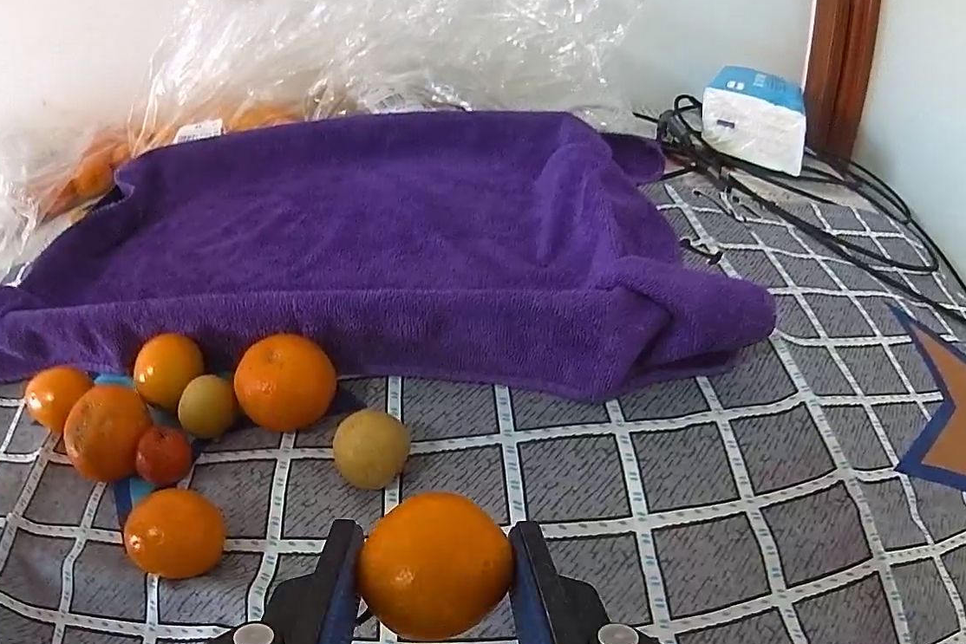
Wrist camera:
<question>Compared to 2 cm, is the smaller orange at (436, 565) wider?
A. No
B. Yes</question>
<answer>B</answer>
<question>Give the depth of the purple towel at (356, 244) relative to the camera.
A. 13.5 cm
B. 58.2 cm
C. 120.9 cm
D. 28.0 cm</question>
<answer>D</answer>
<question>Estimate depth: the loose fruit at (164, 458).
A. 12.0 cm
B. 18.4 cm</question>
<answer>B</answer>
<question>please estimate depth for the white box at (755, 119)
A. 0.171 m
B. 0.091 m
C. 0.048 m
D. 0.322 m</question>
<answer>D</answer>
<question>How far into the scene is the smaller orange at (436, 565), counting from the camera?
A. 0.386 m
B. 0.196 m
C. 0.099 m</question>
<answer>C</answer>
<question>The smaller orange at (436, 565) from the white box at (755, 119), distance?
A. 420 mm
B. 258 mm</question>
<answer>A</answer>
